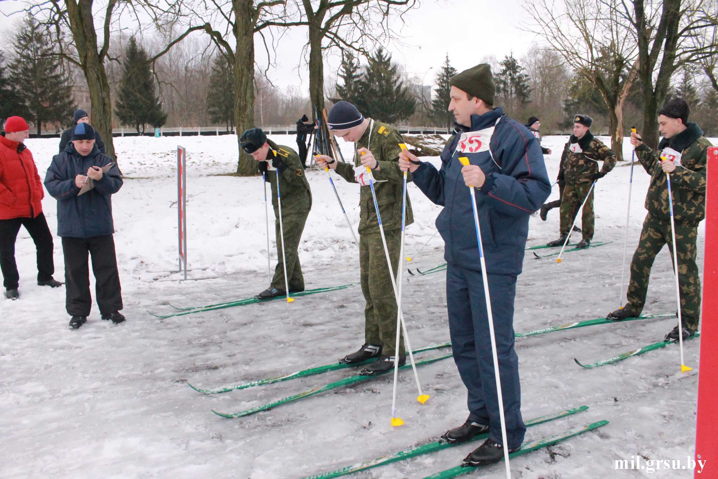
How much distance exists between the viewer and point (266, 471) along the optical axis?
8.98 feet

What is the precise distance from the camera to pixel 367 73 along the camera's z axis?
1566 inches

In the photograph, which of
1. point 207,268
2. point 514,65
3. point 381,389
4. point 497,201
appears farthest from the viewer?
point 514,65

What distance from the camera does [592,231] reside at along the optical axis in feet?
28.2

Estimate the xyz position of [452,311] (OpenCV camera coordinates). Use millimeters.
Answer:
(507, 394, 2854)

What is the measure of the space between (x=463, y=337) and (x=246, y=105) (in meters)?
12.6

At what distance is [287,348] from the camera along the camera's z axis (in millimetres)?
4535

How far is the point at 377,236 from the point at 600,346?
2148 mm

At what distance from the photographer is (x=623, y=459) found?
274 centimetres

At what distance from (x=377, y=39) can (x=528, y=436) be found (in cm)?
1452

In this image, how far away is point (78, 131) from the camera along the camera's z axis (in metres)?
4.85

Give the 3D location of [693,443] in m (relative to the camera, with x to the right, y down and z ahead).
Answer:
(1.83, 1.12, 2.87)

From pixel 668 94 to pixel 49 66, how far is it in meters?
39.6

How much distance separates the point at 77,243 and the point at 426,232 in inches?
236

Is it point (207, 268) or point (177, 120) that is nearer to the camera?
point (207, 268)

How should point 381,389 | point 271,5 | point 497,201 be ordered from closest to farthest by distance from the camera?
point 497,201 → point 381,389 → point 271,5

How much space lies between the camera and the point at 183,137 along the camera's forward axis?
31500 mm

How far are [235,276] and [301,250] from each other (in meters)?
1.53

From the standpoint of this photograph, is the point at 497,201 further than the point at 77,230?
No

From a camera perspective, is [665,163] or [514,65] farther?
[514,65]

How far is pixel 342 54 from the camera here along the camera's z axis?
1603 cm

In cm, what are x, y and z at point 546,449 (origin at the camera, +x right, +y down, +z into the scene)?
(101, 113, 283)

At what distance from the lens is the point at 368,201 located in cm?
388
